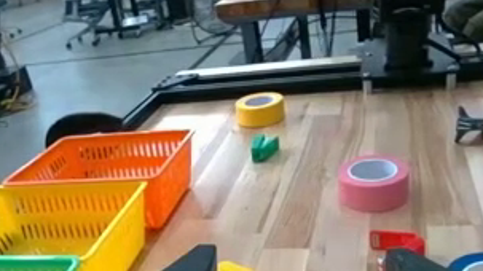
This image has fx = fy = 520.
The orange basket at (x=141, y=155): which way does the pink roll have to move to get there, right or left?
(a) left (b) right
a
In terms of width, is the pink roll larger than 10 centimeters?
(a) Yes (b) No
b
